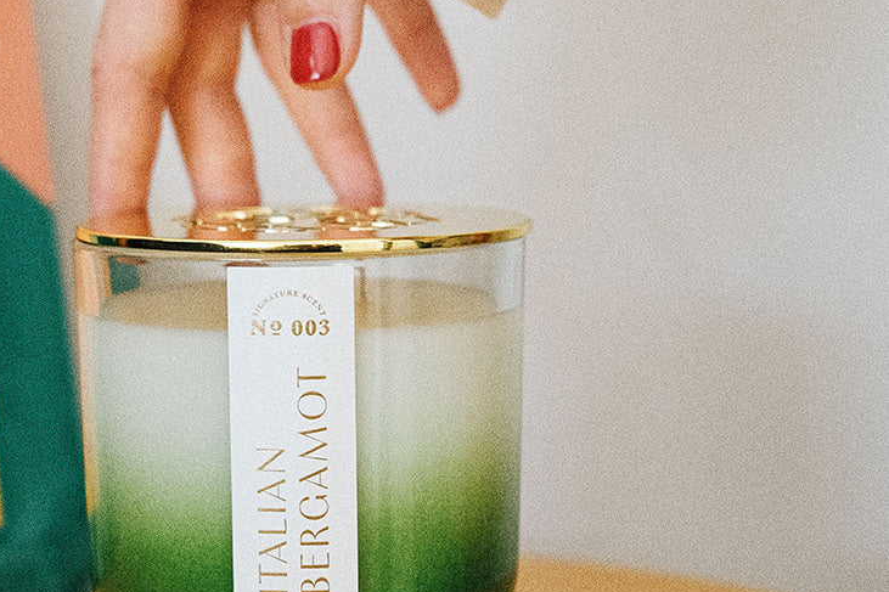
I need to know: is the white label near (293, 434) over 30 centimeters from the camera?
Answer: yes
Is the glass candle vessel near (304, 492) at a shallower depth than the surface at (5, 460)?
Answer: yes
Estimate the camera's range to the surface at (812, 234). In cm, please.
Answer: 79.7 centimeters
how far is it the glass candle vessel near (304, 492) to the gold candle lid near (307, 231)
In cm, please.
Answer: 5.8 centimeters
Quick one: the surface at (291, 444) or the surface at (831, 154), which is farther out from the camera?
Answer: the surface at (831, 154)
